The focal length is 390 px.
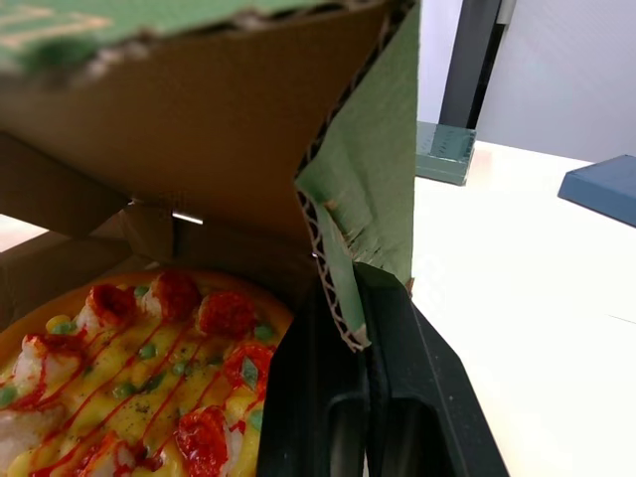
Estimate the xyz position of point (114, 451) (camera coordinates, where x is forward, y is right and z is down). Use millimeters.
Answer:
(148, -78, 81)

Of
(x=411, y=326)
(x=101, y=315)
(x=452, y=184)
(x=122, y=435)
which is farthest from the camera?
(x=452, y=184)

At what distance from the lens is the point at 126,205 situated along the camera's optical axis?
0.246 m

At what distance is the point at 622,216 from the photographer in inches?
15.59

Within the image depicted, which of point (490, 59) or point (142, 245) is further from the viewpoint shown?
point (490, 59)

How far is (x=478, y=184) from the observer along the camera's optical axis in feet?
1.517

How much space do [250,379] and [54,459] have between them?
79 millimetres

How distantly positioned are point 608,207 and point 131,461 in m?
0.471

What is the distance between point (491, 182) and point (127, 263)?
0.405 metres

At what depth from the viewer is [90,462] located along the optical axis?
14.4cm

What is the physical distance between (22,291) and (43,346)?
0.069 meters

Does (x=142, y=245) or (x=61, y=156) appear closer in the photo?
(x=61, y=156)

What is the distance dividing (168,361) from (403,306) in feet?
0.510

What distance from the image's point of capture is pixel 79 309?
210 mm

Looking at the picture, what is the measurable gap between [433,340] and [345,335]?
0.016m

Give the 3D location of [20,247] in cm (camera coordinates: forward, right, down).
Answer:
(22.8, -17.7, 0.5)

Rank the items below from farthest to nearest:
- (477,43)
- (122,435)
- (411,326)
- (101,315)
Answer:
(477,43) > (101,315) > (122,435) > (411,326)

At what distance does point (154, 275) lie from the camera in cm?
22.8

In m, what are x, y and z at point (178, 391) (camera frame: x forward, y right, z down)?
(0.177, -0.064, 0.069)

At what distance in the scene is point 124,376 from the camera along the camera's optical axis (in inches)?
7.15

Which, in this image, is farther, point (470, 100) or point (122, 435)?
point (470, 100)

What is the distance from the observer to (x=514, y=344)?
24.8 cm

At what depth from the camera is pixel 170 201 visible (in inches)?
8.57
